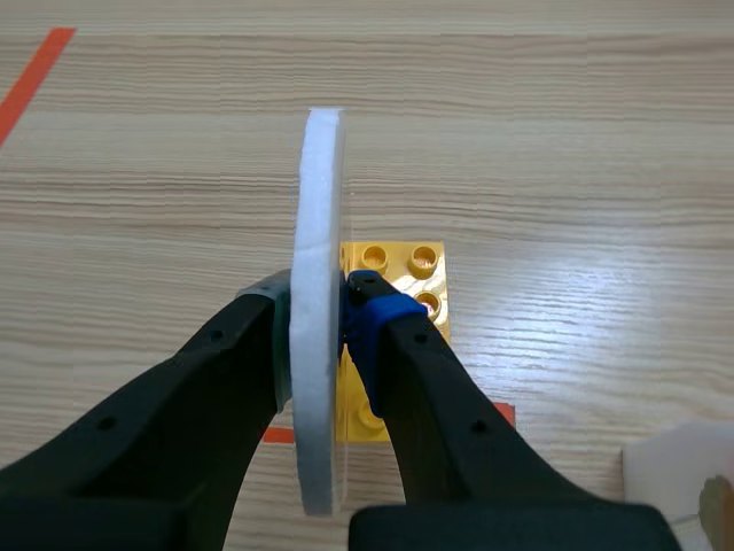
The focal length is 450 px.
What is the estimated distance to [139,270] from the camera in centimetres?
23.6

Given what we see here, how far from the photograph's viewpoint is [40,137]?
288 millimetres

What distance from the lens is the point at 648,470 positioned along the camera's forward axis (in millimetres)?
160

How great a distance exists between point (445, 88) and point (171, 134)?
0.582ft

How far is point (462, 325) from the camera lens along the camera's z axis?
21.3 centimetres

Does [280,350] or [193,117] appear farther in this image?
[193,117]

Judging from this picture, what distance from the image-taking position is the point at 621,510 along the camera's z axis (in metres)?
0.046

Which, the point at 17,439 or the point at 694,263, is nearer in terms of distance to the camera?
the point at 17,439

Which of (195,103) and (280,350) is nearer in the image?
(280,350)

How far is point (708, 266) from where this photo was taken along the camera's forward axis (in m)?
0.220

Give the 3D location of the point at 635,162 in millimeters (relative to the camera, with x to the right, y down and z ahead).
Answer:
(148, -63, 252)

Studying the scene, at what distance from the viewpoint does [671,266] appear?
22.1 cm

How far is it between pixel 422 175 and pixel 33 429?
228 millimetres

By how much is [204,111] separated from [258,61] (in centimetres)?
5.7

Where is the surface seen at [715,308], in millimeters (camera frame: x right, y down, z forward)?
(161, 17, 210)

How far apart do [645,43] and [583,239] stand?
170 millimetres

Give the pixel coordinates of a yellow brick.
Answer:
(396, 288)

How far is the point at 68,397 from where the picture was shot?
0.205 meters
